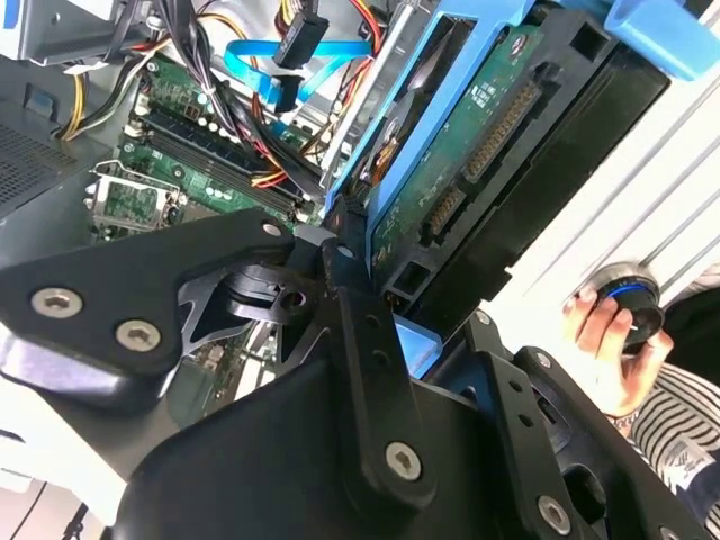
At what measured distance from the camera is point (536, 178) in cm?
9.7

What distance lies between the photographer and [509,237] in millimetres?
105

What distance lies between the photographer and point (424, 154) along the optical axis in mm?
127

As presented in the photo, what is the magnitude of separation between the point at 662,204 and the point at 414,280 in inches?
15.66

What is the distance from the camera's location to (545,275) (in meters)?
0.448

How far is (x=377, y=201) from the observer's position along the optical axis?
146 millimetres

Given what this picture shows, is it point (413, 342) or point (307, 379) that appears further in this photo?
point (413, 342)

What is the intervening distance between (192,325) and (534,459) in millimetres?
70

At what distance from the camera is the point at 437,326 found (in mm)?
120

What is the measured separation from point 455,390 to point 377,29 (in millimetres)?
222

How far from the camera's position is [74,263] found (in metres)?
0.072

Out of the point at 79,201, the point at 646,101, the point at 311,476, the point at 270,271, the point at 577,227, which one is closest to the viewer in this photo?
the point at 311,476

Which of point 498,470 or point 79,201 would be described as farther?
point 79,201

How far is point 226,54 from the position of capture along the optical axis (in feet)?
0.659

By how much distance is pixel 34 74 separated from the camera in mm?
354

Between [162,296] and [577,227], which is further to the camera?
[577,227]

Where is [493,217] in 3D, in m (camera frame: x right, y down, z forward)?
(0.031, -0.012, 0.103)

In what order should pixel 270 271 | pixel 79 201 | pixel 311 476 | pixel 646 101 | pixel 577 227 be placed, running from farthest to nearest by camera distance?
pixel 577 227
pixel 79 201
pixel 270 271
pixel 646 101
pixel 311 476

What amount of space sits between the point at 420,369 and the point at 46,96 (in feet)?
1.312

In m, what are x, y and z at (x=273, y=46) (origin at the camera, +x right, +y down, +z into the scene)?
(-0.045, -0.120, 0.241)

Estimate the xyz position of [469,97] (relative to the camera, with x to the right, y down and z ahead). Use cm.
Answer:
(2.9, -4.4, 11.3)

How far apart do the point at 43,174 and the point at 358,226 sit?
0.289 metres

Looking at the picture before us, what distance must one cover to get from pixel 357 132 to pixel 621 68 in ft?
0.521
